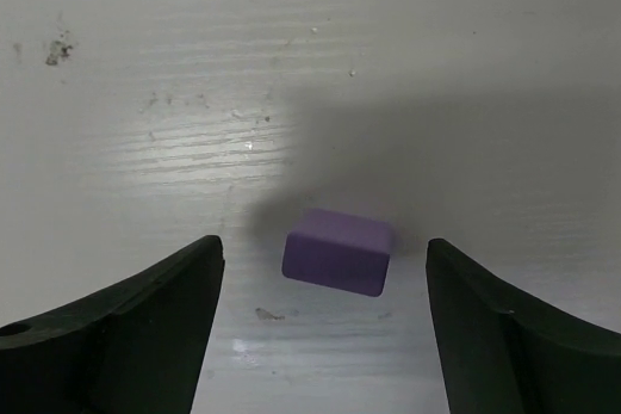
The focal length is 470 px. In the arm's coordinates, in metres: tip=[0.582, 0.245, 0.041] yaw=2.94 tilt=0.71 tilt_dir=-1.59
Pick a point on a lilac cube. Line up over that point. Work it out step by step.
Lilac cube: pixel (336, 251)
Where the gripper would land: (322, 248)
Offset right in the picture ≈ 0.007 m
Offset up in the picture ≈ 0.005 m
Picture right, in the arm's axes = (cos(yaw), sin(yaw)) = (cos(2.94), sin(2.94)) = (-0.980, 0.200)
Picture up, in the arm's axes = (-sin(yaw), cos(yaw)) = (-0.200, -0.980)
Move = offset right · picture right + offset up · picture up = 0.007 · (-0.980, 0.200) + 0.005 · (-0.200, -0.980) = (-0.008, -0.003) m
New position = tip + move = (0.582, 0.245) + (-0.008, -0.003) = (0.574, 0.242) m
Length of the move = √((-0.008)² + (-0.003)²) = 0.009 m
Lined up before moving (within 0.02 m)? 0.009 < 0.02, so yes
